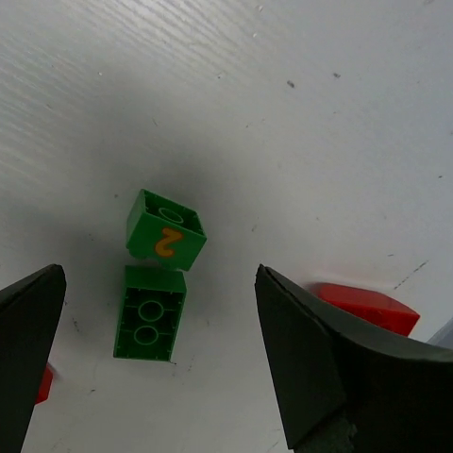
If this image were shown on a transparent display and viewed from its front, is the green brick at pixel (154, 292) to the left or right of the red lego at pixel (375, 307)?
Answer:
left
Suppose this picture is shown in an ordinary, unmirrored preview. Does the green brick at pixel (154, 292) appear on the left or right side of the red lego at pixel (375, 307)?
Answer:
left
